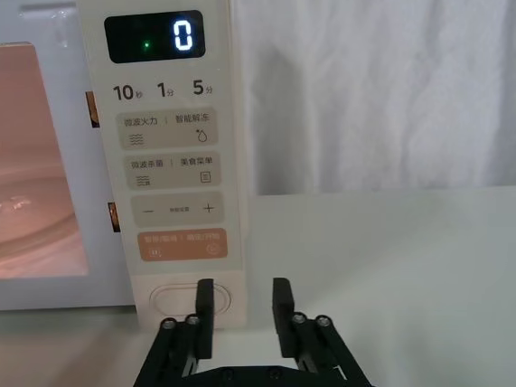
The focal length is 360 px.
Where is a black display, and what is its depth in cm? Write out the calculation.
Position in the image: (169, 34)
Edges: (108, 40), (203, 33)
Apparent span = sqrt((203 - 108)^2 + (40 - 33)^2) = 95 px
Real span: about 5.1 cm
Distance from the camera = focal length * real span / apparent span = 360 * 5.1 / 95 = 19.3 cm
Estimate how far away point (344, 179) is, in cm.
57.3
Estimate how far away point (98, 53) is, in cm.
19.3
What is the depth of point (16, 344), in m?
0.275
